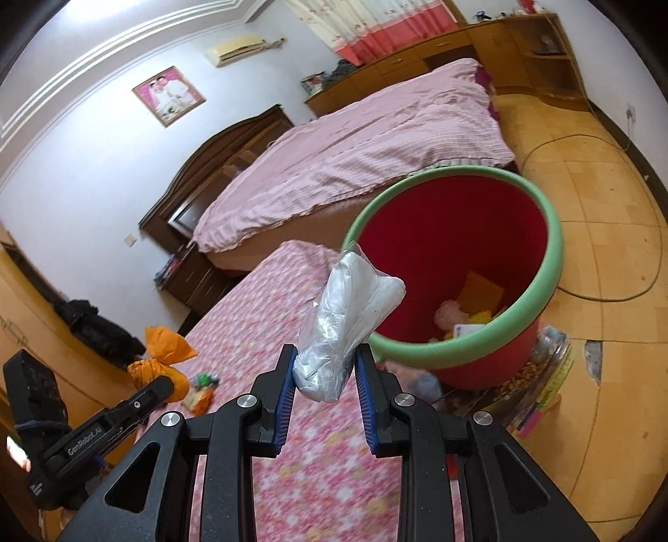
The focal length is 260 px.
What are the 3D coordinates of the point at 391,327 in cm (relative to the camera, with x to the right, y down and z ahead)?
(8.9, 6.0, 35.5)

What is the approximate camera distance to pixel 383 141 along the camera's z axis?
692 mm

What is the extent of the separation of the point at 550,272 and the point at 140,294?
2367 mm

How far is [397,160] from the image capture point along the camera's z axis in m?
0.62

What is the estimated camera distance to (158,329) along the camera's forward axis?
7.71 inches

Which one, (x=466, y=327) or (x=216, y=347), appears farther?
(x=216, y=347)

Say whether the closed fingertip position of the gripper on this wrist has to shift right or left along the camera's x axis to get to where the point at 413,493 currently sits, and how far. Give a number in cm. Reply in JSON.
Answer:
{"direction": "right", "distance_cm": 1.7}

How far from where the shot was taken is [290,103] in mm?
2711

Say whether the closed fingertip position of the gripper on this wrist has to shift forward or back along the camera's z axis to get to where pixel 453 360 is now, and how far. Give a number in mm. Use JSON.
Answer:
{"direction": "forward", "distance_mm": 35}

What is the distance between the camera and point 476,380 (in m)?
0.27

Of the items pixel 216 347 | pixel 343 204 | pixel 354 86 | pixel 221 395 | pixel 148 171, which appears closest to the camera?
pixel 221 395

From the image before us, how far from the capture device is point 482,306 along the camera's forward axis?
37.9 cm

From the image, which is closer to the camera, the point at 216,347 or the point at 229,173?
the point at 216,347

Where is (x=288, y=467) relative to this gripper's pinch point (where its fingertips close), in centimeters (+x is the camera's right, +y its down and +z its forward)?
(-3.7, 12.7, 5.9)

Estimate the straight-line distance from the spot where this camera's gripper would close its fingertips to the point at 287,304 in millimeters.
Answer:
230

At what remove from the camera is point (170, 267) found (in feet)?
5.84

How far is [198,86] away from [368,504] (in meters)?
3.19

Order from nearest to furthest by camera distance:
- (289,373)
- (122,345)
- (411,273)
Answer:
(289,373) → (411,273) → (122,345)

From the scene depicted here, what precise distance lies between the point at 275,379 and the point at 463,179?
31.1 cm

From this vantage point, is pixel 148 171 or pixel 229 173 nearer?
pixel 148 171

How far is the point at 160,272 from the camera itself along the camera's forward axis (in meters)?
1.80

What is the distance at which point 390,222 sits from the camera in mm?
330

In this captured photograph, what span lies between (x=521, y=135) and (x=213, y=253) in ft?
7.42

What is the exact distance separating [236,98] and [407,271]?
9.854 ft

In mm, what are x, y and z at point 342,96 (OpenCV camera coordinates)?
(179, -2333, 2557)

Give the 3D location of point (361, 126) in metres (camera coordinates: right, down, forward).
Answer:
(0.153, -0.737, 1.033)

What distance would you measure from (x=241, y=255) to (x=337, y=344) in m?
1.47
